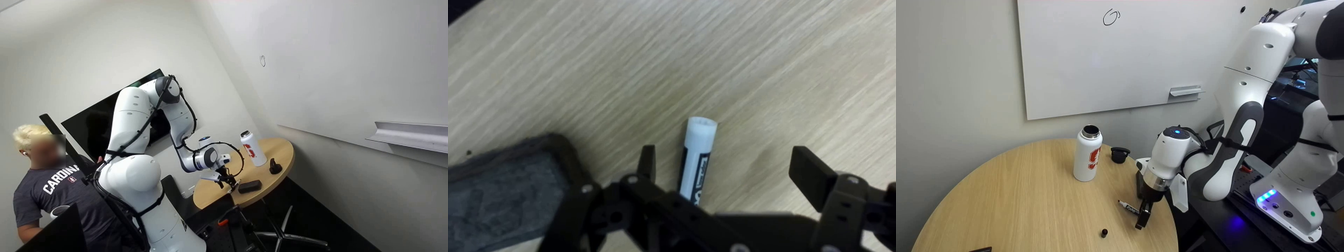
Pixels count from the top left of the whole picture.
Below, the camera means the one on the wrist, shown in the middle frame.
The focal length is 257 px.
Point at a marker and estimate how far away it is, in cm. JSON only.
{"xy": [701, 137], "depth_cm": 15.6}
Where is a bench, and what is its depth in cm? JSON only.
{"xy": [798, 70], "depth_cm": 16.9}
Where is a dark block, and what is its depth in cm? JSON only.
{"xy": [507, 196], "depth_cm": 13.3}
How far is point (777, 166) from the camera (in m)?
0.191
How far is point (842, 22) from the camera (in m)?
0.164
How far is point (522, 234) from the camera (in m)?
0.140
